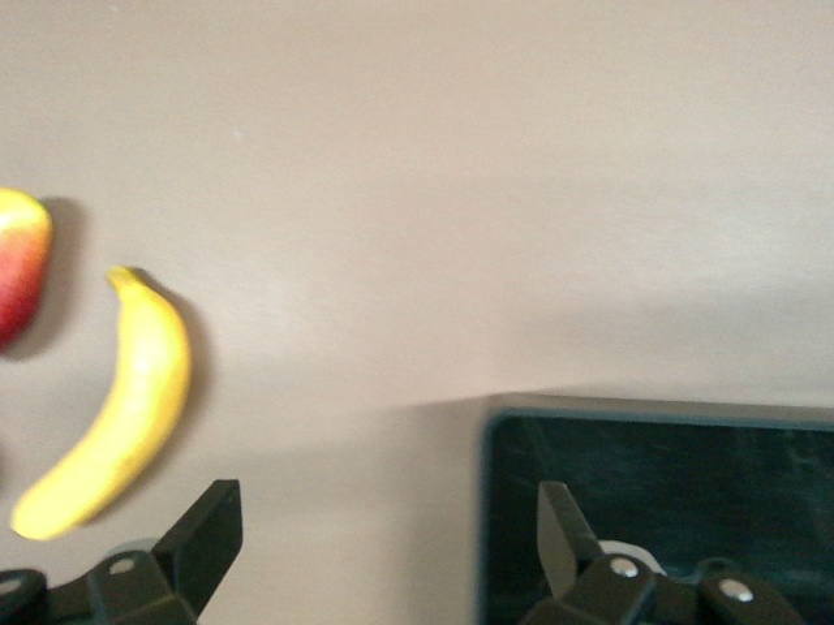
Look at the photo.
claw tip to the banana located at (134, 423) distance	22.7 cm
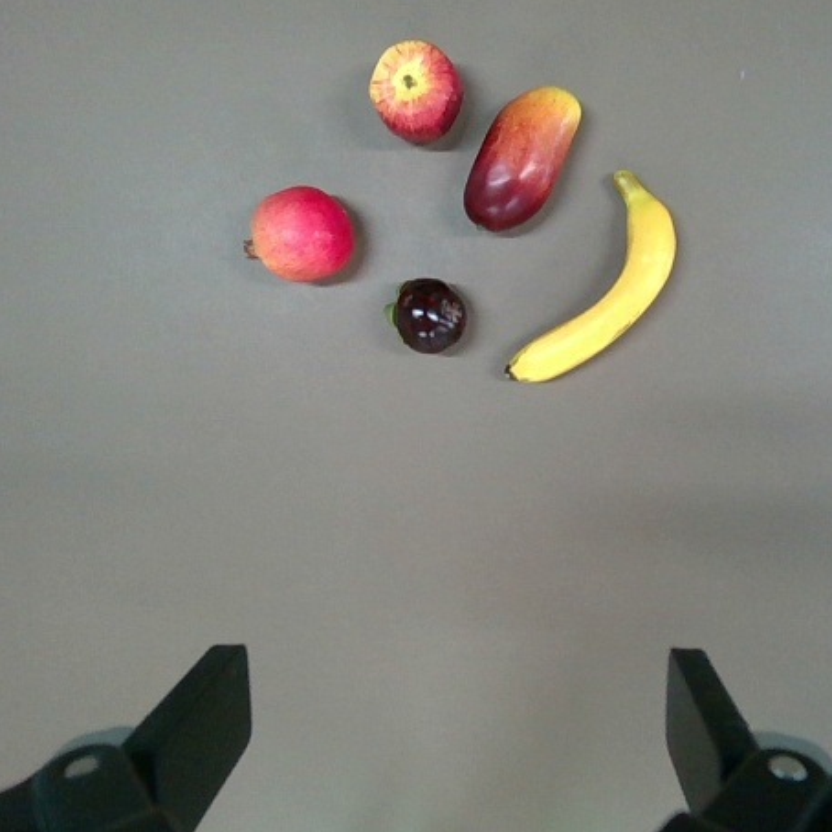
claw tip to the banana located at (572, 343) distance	43.3 cm
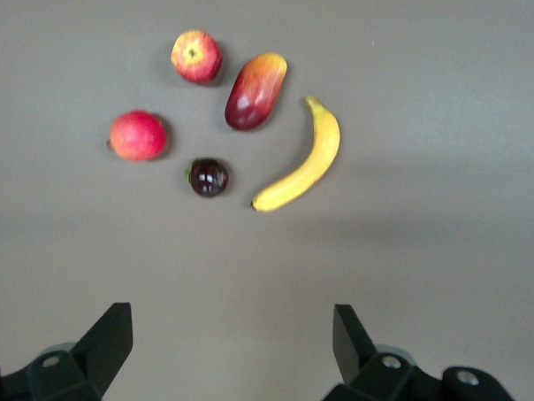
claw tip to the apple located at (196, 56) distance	39.5 cm
